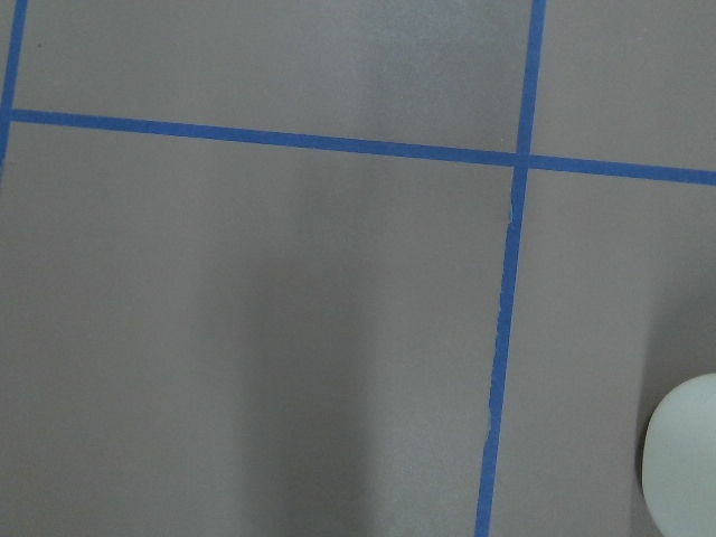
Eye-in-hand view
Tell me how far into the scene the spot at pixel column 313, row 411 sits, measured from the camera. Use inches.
Approximately 15.0 inches.
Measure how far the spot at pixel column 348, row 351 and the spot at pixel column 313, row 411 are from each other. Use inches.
Approximately 2.0 inches.
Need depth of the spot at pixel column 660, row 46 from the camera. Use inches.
Approximately 14.6 inches.
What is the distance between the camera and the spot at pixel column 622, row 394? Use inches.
Approximately 14.4 inches.
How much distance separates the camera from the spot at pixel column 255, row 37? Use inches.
Approximately 15.5 inches.
